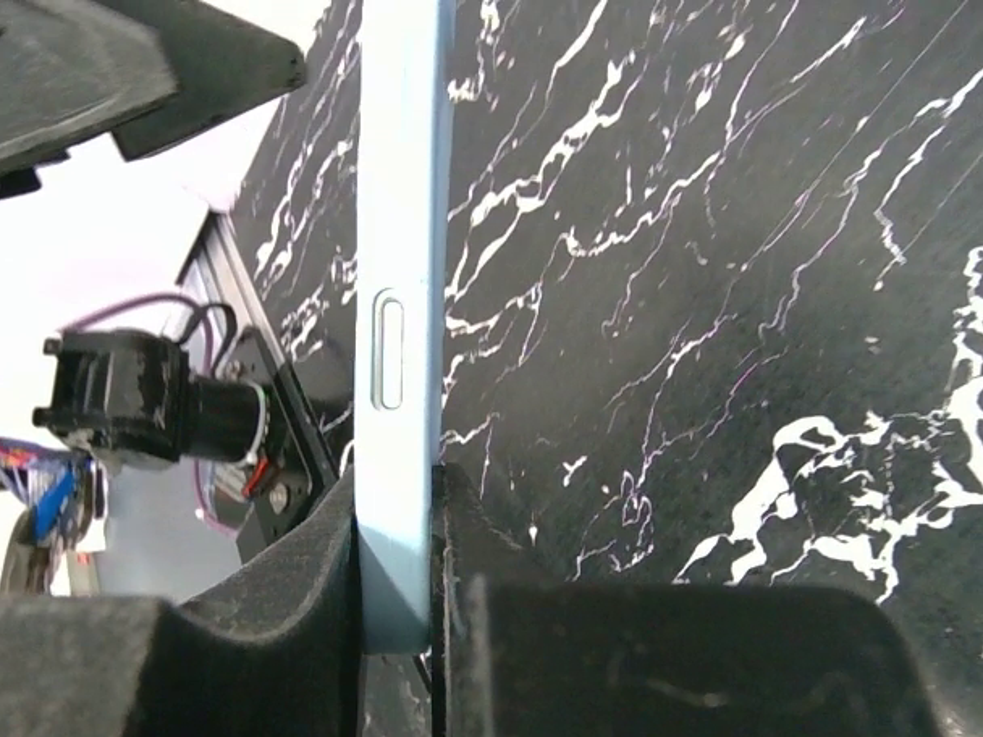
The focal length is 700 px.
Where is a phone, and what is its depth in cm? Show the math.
Position in the image: (398, 488)
Edges: (357, 325), (444, 327)
Apparent size = √((444 − 357)² + (327 − 325)²) = 87 px
True size ≈ 1.4 cm
Depth = focal length × true size / apparent size = 700 × 1.4 / 87 = 11.3 cm
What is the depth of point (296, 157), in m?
0.59
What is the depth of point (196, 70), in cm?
23.0
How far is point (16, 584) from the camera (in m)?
1.57
